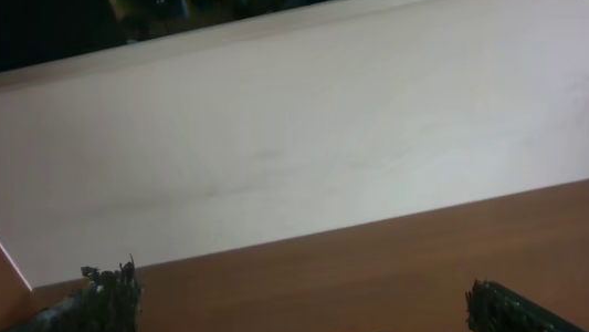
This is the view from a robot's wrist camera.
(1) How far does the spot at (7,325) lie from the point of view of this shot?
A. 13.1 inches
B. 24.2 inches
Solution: B
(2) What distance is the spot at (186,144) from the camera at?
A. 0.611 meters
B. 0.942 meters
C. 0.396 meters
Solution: A
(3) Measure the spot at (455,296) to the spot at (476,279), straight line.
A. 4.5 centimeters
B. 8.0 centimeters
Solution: A
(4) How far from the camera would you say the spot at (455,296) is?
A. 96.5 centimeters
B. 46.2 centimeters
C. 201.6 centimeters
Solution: B
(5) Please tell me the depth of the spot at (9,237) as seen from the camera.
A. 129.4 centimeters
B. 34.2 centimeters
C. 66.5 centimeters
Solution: C
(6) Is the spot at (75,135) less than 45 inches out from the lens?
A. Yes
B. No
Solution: A
